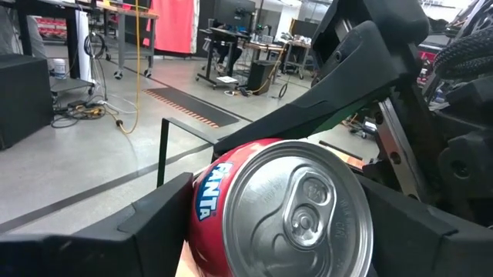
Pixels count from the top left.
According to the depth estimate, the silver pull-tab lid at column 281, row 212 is 74 millimeters from the camera.
